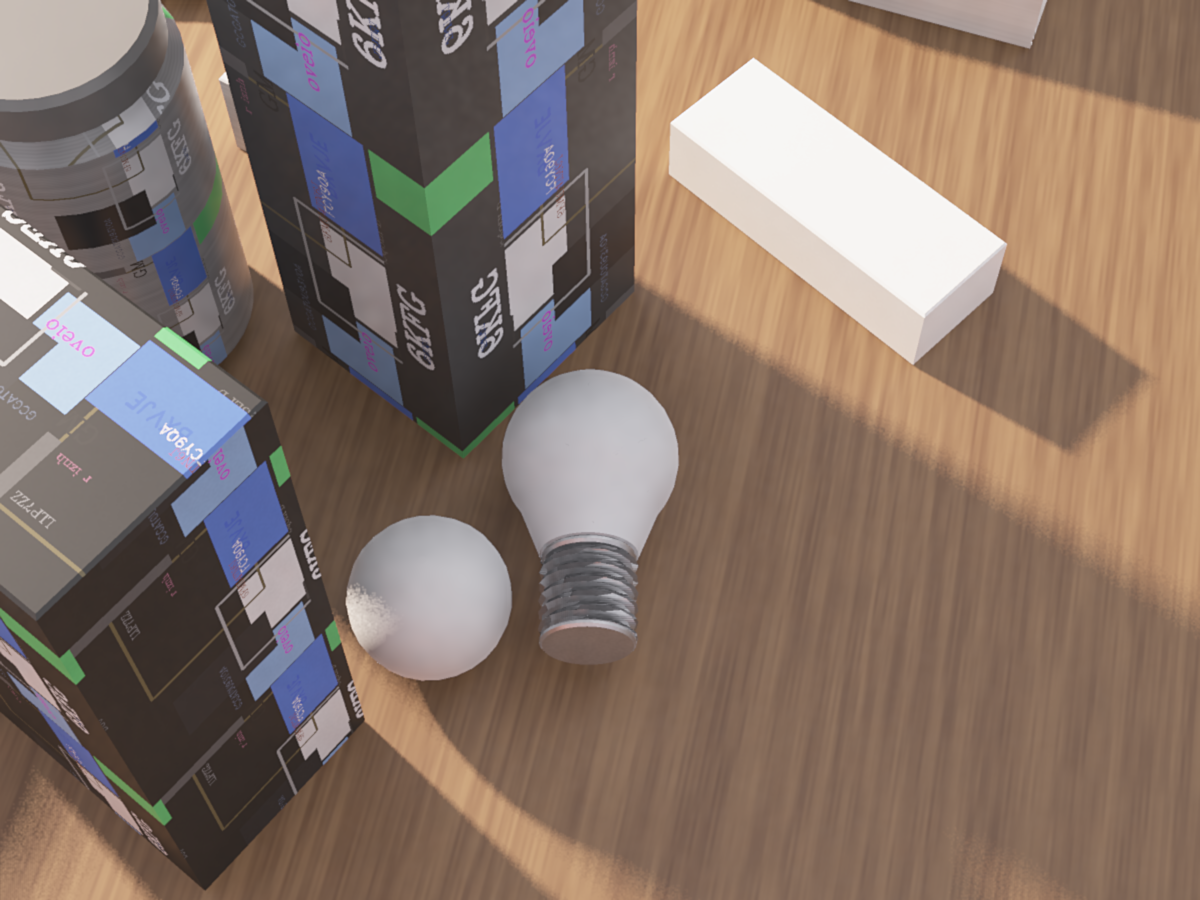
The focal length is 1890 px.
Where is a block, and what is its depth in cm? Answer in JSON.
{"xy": [835, 209], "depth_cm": 54.9}
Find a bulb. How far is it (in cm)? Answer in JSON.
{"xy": [589, 504], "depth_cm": 48.5}
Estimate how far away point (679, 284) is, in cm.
56.8
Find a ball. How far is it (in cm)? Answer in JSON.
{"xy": [429, 597], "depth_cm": 47.0}
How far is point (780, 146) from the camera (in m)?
0.56
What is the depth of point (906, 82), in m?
0.61
